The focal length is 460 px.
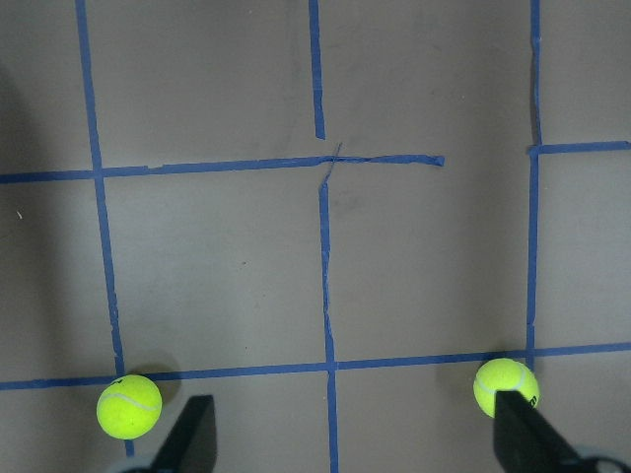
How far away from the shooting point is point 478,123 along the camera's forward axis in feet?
1.669

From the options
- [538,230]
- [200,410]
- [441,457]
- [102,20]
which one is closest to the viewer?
[200,410]

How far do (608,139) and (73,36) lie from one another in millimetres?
596

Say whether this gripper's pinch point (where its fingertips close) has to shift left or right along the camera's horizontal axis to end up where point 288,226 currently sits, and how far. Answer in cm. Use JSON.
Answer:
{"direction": "left", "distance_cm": 4.4}

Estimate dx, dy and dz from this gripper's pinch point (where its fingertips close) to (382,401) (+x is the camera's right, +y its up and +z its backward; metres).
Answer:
(0.066, -0.139, -0.390)

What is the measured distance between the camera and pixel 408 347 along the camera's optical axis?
1.779ft

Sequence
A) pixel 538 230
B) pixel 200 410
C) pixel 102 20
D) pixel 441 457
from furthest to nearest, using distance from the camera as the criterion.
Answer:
pixel 441 457 > pixel 538 230 > pixel 102 20 > pixel 200 410

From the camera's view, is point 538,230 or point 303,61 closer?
point 303,61

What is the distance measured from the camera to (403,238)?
0.524m

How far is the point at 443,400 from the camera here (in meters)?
0.553

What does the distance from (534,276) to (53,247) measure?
1.808 ft

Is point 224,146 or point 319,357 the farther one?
point 319,357

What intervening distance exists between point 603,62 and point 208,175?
0.455m

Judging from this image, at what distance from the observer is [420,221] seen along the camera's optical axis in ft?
1.712

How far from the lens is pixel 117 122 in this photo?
1.622ft

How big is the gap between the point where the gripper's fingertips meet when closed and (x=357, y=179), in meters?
0.374

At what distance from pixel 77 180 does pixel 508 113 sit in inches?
18.94

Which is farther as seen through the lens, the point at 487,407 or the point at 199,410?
the point at 487,407

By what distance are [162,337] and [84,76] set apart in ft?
0.981

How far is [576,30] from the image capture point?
49.8 centimetres

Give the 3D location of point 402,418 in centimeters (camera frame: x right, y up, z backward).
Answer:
(10.4, -21.9, -55.4)

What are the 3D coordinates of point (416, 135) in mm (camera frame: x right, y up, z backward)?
(111, 114, -508)

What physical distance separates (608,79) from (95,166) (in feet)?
1.887

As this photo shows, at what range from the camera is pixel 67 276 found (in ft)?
1.693

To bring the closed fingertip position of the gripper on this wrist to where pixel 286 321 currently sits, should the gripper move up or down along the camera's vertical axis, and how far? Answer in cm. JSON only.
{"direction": "down", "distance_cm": 4.0}

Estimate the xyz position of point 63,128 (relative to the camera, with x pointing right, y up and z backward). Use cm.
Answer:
(-27.3, 11.8, -49.3)

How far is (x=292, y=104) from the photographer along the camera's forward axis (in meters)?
0.498
